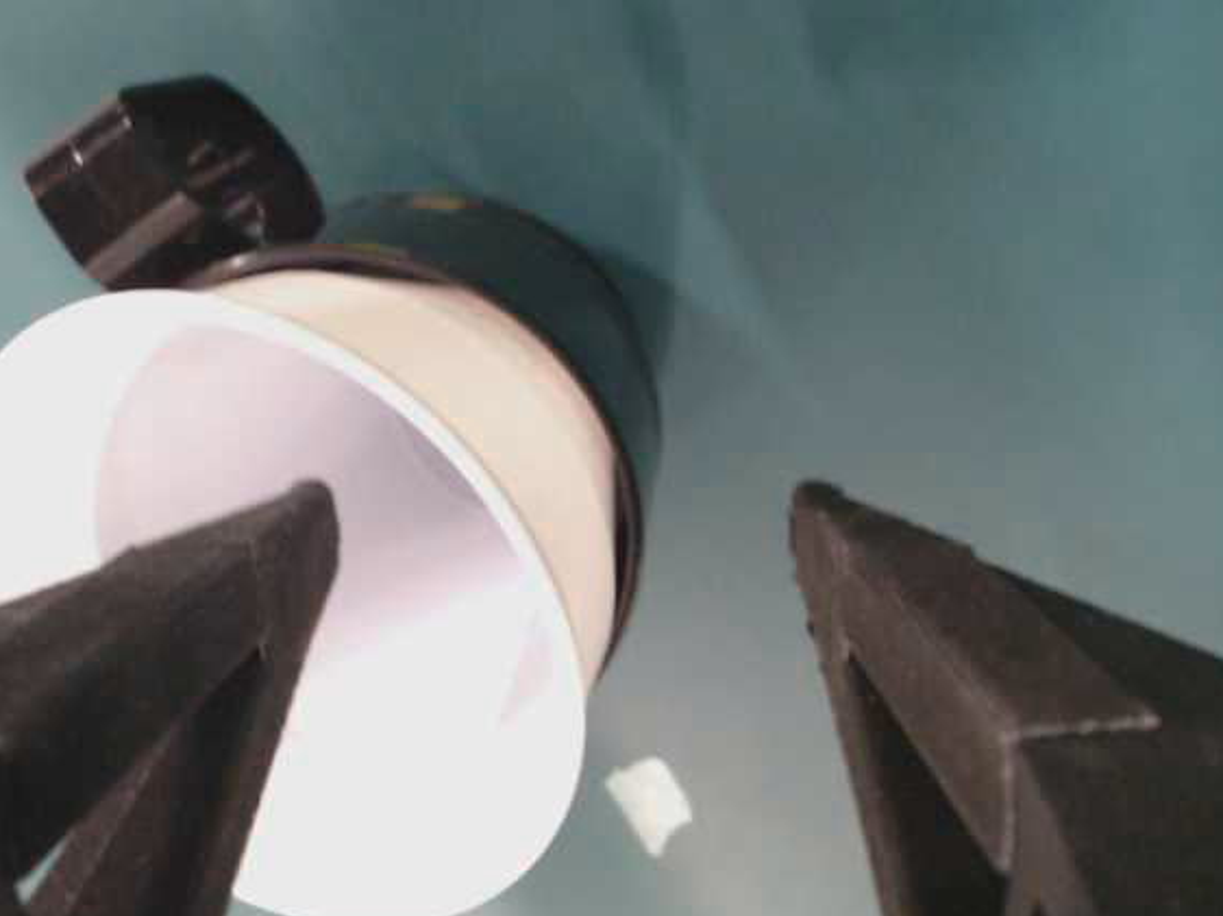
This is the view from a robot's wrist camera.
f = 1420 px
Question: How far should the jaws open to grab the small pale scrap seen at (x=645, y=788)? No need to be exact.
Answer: 12 mm

